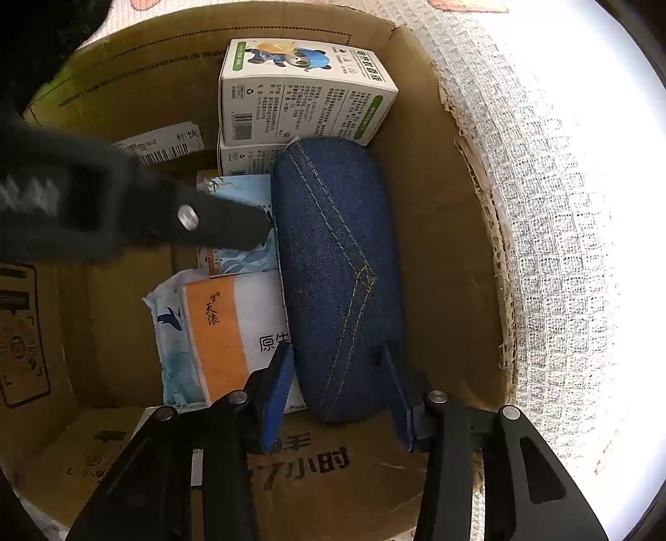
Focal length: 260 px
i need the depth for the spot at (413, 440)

60 mm.

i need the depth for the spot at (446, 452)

49 mm.

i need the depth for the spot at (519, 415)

57 mm.

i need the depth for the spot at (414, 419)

66 mm.

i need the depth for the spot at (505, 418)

57 mm.

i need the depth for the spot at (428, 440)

60 mm.

